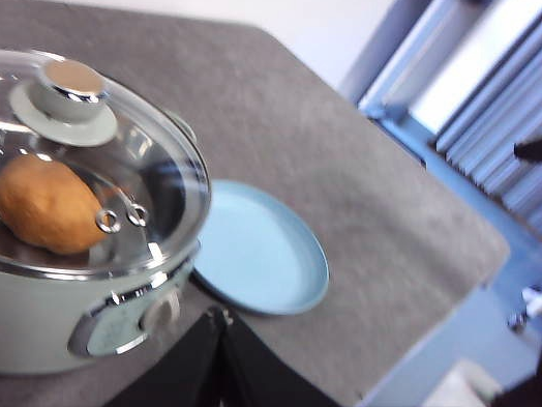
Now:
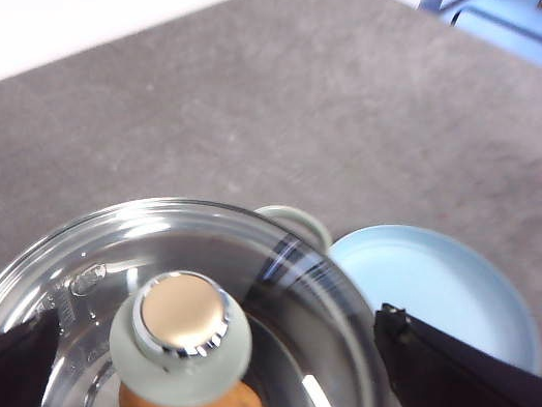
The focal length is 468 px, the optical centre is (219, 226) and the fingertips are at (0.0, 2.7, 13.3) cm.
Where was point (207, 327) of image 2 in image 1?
[88, 92]
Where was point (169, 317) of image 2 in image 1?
[63, 78]
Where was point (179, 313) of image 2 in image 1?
[71, 80]
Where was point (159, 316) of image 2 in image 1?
[57, 76]
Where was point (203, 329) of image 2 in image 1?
[82, 92]
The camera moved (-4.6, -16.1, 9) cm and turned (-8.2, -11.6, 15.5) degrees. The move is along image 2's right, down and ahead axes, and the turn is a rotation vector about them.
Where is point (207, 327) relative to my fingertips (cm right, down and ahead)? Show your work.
Same point in image 1: (88, 92)
Lens distortion: small
Without the rotation = (88, 92) rotated by (8.2, 11.6, -15.5) degrees = (142, 52)
Parallax in y = 52 - 327 = -275 px
Pixels from centre = 52 - 226 = -174 px
Depth = (focal length * move down - pixels from centre * move ahead) / parallax = (468 * (-16.1) - (-174) * 9) / (-275) = (-7534.8 - (-1566)) / (-275) = -5968.8 / (-275) = 21.7 cm
Right of the camera = (x - centre x) * depth / focal length = (207 - 219) * 21.7 / 468 = -0.6 cm
Down from the camera = (y - centre y) * depth / focal length = (327 - 226) * 21.7 / 468 = 4.7 cm
From the fingertips = (right, down, depth) - fingertips = (-0.6, 4.7, 21.7) - (0.0, 2.7, 13.3) = (-0.6, 2.0, 8.4) cm
Between the fingers? no
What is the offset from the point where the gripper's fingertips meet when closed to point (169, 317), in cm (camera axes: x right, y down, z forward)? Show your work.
Same point in image 1: (63, 78)
Lens distortion: small
Without the rotation = (63, 78) rotated by (8.2, 11.6, -15.5) degrees = (115, 47)
Parallax in y = 47 - 317 = -270 px
Pixels from centre = 47 - 226 = -179 px
Depth = (focal length * move down - pixels from centre * move ahead) / parallax = (468 * (-16.1) - (-179) * 9) / (-270) = (-7534.8 - (-1611)) / (-270) = -5923.8 / (-270) = 21.9 cm
Right of the camera = (x - centre x) * depth / focal length = (169 - 219) * 21.9 / 468 = -2.3 cm
Down from the camera = (y - centre y) * depth / focal length = (317 - 226) * 21.9 / 468 = 4.3 cm
From the fingertips = (right, down, depth) - fingertips = (-2.3, 4.3, 21.9) - (0.0, 2.7, 13.3) = (-2.3, 1.6, 8.6) cm
Between the fingers? no
